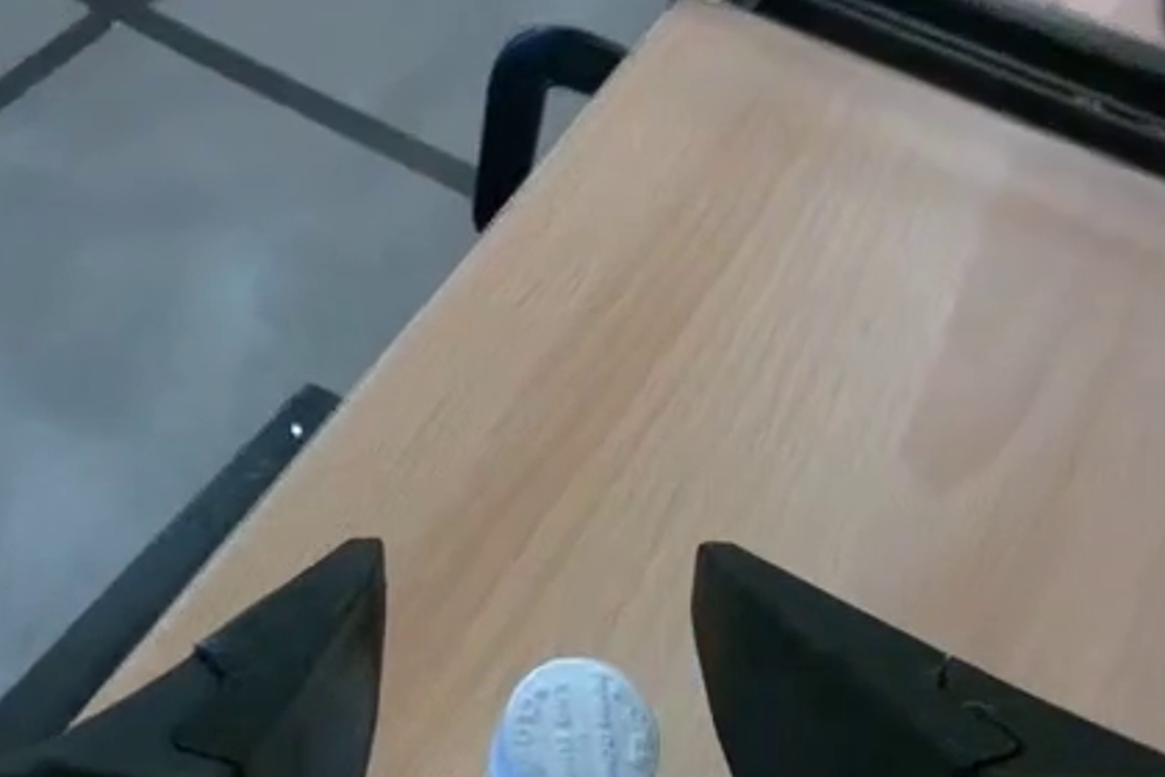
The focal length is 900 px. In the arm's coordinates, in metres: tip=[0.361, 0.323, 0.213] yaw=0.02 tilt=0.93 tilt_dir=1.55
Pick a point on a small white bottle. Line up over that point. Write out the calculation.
Small white bottle: pixel (558, 753)
Going straight down, the gripper lands at: (513, 742)
Offset right in the picture ≈ 0.000 m
Offset up in the picture ≈ -0.019 m
Picture right, in the arm's axes = (cos(yaw), sin(yaw)) = (cos(0.02), sin(0.02)) = (1.000, 0.020)
Picture up, in the arm's axes = (-sin(yaw), cos(yaw)) = (-0.020, 1.000)
Move = offset right * picture right + offset up * picture up = 0.000 * (1.000, 0.020) + (-0.019) * (-0.020, 1.000) = (0.000, -0.019) m
Goal = tip + move = (0.361, 0.323) + (0.000, -0.019) = (0.361, 0.304) m
Distance to move = sqrt(0.000^2 + (-0.019)^2) = 0.019 m
Lined up already (within 0.02 m)? 0.019 < 0.02, so yes
